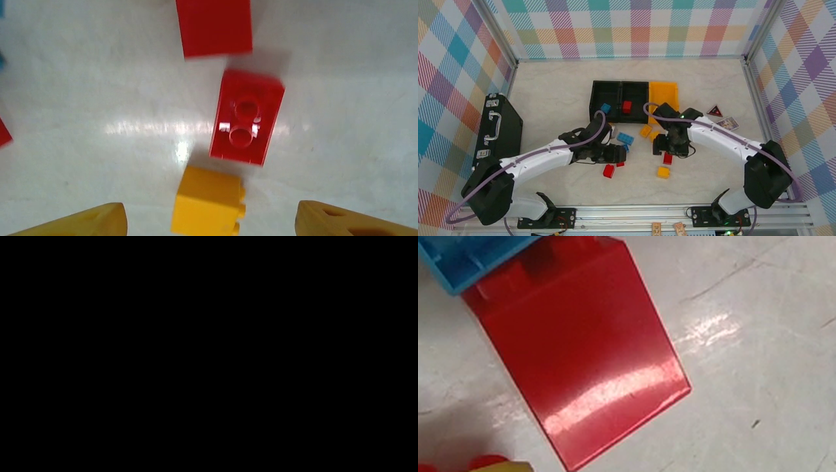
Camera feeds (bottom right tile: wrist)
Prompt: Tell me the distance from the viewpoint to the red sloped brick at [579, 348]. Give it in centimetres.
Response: It's about 11.9 centimetres away.

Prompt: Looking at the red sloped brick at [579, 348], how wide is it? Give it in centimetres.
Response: Roughly 3.1 centimetres.

